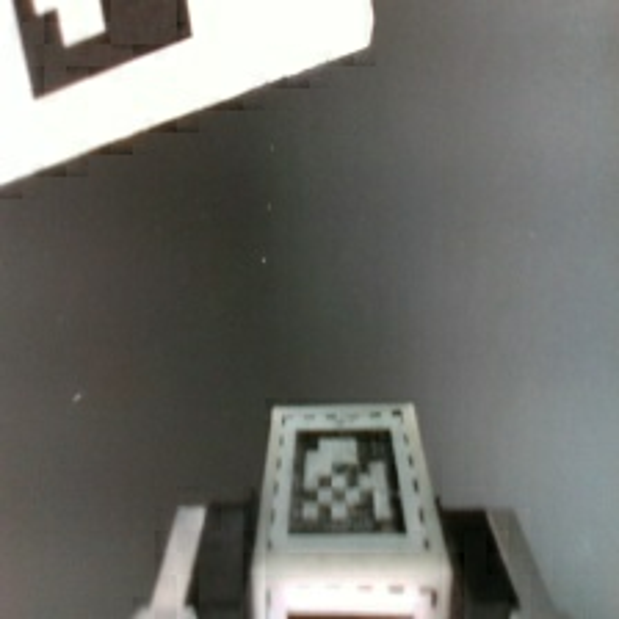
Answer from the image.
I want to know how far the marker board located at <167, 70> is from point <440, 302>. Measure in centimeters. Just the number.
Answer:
9.2
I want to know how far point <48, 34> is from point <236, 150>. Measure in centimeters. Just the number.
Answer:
5.6
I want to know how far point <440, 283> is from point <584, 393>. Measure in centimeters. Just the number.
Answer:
5.3
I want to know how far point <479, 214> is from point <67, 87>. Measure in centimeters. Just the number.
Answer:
12.4
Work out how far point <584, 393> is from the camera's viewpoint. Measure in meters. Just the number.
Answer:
0.144
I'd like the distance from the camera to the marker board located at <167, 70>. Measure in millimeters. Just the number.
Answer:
127
